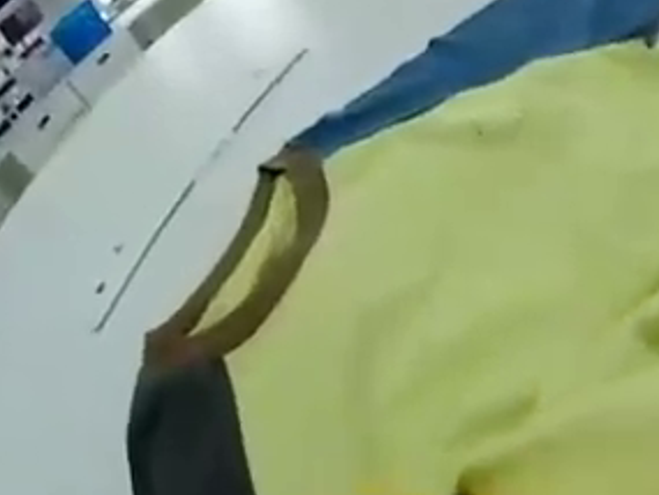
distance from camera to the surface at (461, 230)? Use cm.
approximately 18.5 cm
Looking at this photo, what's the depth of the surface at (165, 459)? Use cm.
approximately 19.2 cm
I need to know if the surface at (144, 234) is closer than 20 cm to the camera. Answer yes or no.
no
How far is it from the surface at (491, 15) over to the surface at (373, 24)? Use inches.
approximately 4.6 in
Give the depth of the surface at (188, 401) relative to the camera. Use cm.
approximately 20.6 cm
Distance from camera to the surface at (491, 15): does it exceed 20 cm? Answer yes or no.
yes
